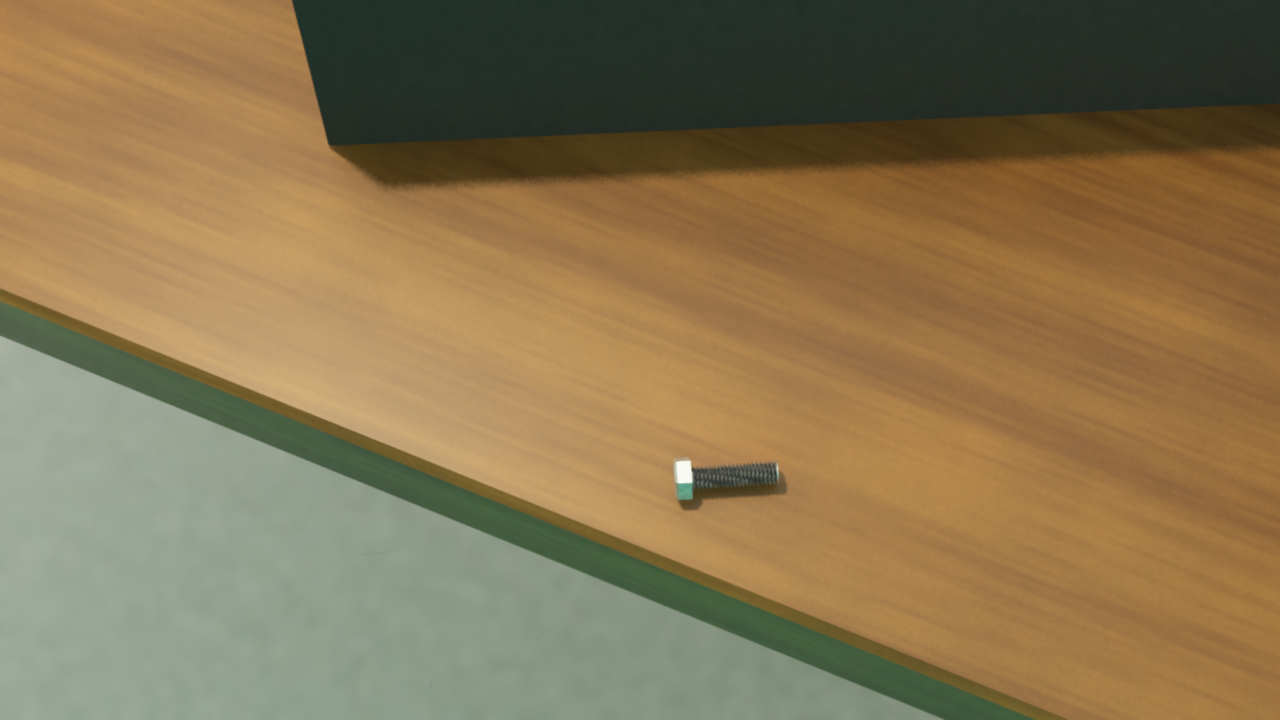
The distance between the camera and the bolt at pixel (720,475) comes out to 0.517 metres.
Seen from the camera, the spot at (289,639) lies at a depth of 1.134 metres.
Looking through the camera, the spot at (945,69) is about 0.530 metres away.
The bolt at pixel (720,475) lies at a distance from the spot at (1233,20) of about 0.138 metres.
